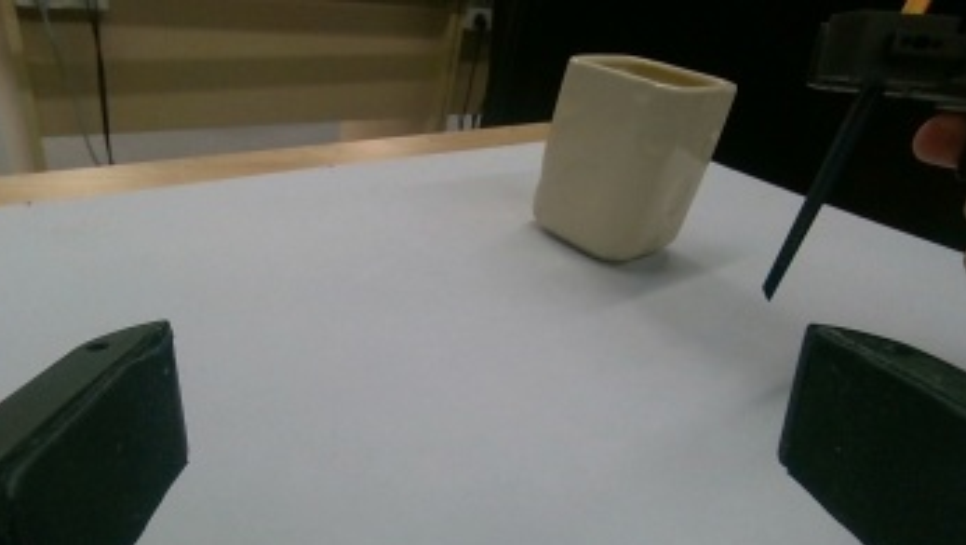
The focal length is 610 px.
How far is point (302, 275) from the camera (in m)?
0.32
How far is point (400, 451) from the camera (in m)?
0.22
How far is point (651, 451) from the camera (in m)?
0.24
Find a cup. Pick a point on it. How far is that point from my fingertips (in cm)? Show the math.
Where the fingertips would meet: at (472, 346), depth ~ 11.2 cm
Cup: at (629, 155), depth ~ 34.3 cm
Ahead = object depth - fingertip depth = 34.3 - 11.2 = 23.1 cm
Right of the fingertips ~ 10.9 cm
Down from the fingertips ~ -10.4 cm
Straight-line distance = sqrt(ahead**2 + right**2 + down**2) = sqrt(23.1**2 + 10.9**2 + (-10.4)**2) = 27.6 cm
